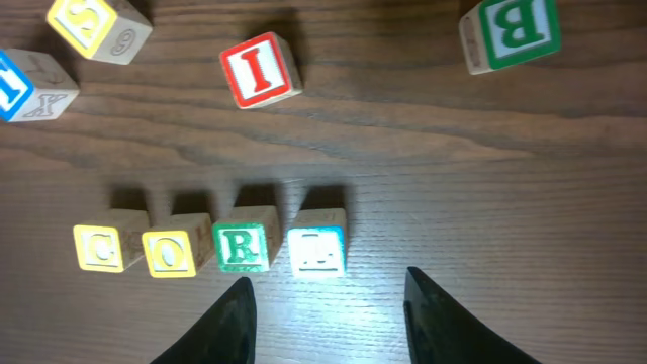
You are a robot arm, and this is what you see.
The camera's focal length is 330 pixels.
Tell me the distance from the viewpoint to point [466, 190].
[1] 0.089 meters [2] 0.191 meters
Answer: 2
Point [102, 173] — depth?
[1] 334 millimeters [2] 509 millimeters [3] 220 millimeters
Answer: 3
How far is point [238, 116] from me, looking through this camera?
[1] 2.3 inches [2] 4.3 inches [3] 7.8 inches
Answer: 3
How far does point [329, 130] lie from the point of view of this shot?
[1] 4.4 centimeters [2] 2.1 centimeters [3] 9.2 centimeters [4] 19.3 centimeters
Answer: 4
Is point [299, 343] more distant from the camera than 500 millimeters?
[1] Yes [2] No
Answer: 2
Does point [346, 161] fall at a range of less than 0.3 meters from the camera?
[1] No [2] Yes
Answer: 2
